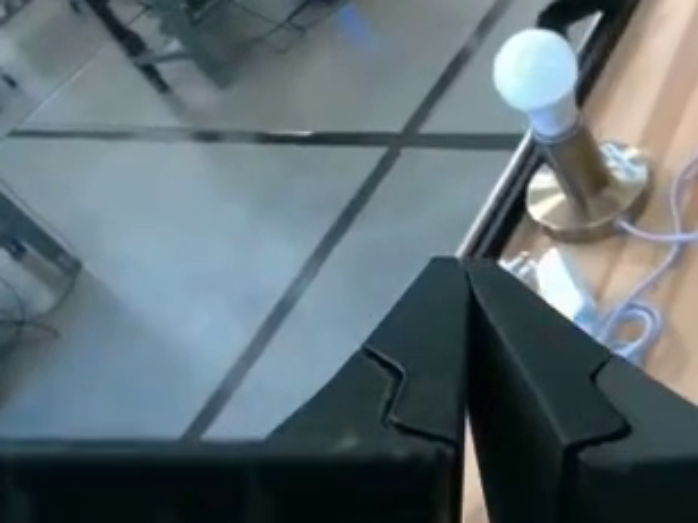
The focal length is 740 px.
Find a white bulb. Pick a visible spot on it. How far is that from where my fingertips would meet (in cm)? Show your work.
Where the fingertips would meet: at (464, 307), depth ≈ 11.0 cm
White bulb: at (535, 66), depth ≈ 49.9 cm
Forward = object depth − fingertip depth = 49.9 − 11.0 = 38.9 cm
Right of the fingertips ≈ 8.5 cm
Down from the fingertips ≈ -9.5 cm
Total distance = √(forward² + right² + down²) = √(38.9² + 8.5² + (-9.5)²) = 40.9 cm
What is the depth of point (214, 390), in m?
2.040
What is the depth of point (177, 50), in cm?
380.0
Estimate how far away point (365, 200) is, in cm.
234.9
